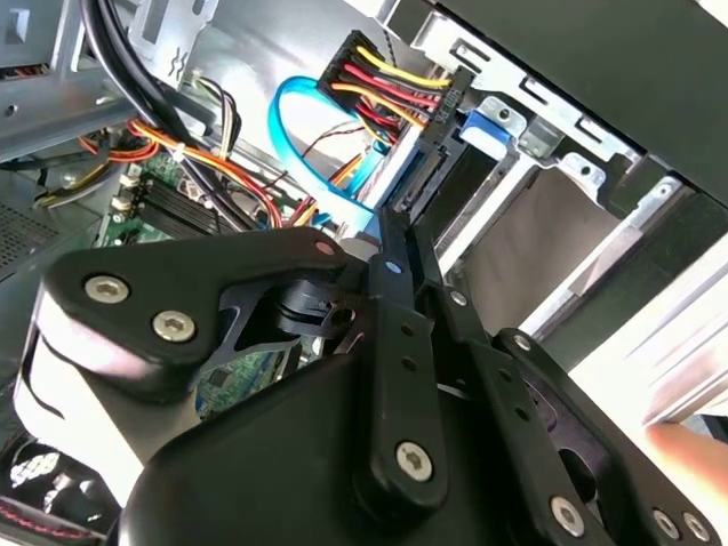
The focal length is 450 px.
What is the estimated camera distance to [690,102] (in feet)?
0.432

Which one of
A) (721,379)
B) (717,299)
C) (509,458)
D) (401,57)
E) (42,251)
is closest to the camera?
(509,458)

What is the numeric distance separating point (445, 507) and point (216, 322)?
4.7 centimetres

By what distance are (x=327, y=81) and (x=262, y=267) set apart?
9.2 centimetres

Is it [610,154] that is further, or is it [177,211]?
[177,211]

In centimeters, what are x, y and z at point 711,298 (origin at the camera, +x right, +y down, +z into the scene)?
(27.4, 2.0, 35.3)

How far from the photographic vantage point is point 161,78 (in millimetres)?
253

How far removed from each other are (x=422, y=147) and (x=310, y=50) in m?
0.170

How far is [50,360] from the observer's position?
7.1 centimetres

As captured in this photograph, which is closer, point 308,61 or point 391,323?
point 391,323

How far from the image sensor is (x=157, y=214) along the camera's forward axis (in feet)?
1.103

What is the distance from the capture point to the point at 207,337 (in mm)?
72

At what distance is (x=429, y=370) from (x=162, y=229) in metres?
0.310

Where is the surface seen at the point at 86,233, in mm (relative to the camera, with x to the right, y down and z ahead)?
(-216, -31, 348)

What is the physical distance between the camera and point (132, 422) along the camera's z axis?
0.216ft

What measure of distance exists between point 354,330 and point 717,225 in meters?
0.131

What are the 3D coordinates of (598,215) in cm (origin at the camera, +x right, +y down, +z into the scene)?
(9.3, -2.3, 17.8)

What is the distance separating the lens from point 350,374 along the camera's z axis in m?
0.084

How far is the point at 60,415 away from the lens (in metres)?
0.075

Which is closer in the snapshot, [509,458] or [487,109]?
[509,458]

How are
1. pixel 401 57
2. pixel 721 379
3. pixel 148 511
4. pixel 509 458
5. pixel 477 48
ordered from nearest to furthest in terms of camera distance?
pixel 148 511, pixel 509 458, pixel 477 48, pixel 401 57, pixel 721 379

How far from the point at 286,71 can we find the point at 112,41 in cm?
13.2

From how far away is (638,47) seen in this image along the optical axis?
126mm
